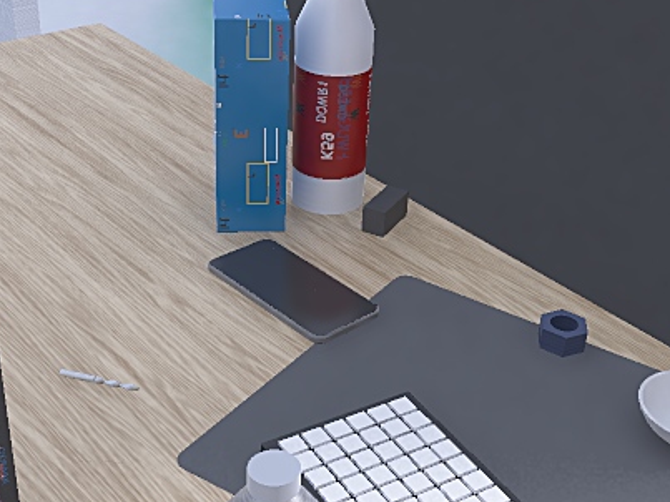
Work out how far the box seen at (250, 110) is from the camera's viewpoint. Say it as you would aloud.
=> one thousand thirty-three millimetres
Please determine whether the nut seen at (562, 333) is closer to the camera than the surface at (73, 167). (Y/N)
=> Y
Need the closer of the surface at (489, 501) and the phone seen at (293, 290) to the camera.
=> the surface at (489, 501)
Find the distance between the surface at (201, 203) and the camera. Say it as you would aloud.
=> one thousand one hundred forty-six millimetres
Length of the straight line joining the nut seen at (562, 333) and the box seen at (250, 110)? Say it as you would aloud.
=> three hundred fifty millimetres
